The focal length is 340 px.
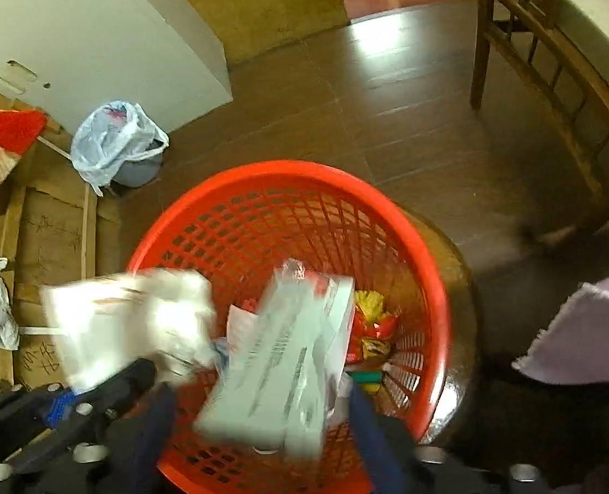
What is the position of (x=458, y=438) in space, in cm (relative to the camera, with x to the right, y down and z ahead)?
(33.3, 37.6, 56.4)

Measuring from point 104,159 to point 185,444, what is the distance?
2.859 ft

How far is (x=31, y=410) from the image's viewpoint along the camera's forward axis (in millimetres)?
107

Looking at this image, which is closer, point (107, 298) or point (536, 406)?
point (107, 298)

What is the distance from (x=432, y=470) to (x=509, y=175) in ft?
2.741

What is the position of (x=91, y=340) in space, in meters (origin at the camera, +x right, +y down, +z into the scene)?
(-0.088, 0.037, 0.116)

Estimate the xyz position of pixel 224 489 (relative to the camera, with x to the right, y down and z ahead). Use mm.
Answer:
(-43, 137, 152)

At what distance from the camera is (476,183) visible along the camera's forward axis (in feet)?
2.391

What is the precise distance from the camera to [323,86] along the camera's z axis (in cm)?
96.0

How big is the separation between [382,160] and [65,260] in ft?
2.783

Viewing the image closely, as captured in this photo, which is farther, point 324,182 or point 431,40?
point 431,40

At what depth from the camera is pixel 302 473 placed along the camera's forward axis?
0.555ft

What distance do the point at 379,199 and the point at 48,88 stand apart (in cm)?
101.5

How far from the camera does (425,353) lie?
15.3cm

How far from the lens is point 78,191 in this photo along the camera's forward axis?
82.6 centimetres

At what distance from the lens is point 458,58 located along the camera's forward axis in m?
0.879

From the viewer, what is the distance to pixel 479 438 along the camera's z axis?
0.550 m

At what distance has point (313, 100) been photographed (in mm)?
949

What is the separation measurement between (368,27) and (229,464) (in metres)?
1.341

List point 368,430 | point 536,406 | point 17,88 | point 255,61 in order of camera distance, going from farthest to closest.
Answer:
point 255,61
point 17,88
point 536,406
point 368,430

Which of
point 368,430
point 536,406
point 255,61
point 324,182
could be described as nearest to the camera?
point 368,430

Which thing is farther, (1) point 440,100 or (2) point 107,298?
(1) point 440,100

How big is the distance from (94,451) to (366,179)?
2.654ft
